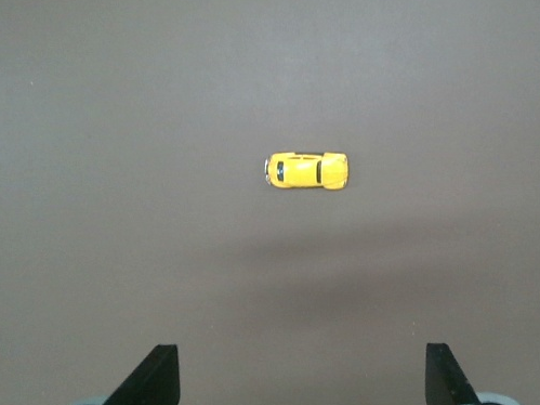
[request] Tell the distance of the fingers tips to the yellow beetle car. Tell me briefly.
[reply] Straight-line range from the fingertips to the yellow beetle car: 39.0 cm.
